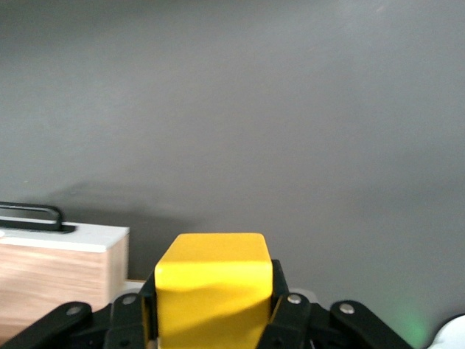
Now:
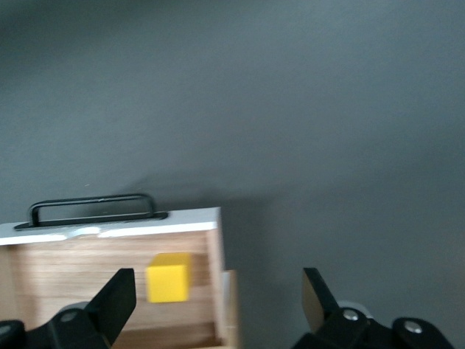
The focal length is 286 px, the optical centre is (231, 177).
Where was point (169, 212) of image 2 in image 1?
[79, 226]
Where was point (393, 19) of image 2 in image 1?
[333, 75]
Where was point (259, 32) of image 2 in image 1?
[203, 66]
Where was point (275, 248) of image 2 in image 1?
hidden
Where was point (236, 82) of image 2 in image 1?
[176, 110]
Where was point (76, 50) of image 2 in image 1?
[29, 56]
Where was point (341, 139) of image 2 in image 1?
[268, 179]
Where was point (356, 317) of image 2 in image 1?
on the gripper
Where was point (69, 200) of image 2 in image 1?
out of view
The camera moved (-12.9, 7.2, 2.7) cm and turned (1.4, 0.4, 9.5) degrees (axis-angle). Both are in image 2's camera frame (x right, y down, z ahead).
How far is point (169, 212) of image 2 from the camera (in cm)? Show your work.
Same point in image 1: (79, 226)
Lens distortion: small
Corrected for the turn = (79, 226) rotated by (-1.4, -0.4, -9.5) degrees = (86, 258)
Disparity in x = 86 − 169 = -83 px
Pixels from centre = 86 − 231 = -145 px
Depth = (focal length × move right − pixels from centre × move ahead) / disparity = (286 × (-12.9) − (-145) × 2.7) / (-83) = (-3689.4 − (-391.5)) / (-83) = -3297.9 / (-83) = 39.7 cm
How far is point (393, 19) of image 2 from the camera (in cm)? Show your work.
Same point in image 1: (333, 75)
Lens distortion: small
Corrected for the turn = (333, 75) rotated by (-1.4, -0.4, -9.5) degrees = (312, 68)
Disparity in x = 312 − 393 = -81 px
Pixels from centre = 312 − 231 = 81 px
Depth = (focal length × move right − pixels from centre × move ahead) / disparity = (286 × (-12.9) − 81 × 2.7) / (-81) = (-3689.4 − 218.7) / (-81) = -3908.1 / (-81) = 48.2 cm
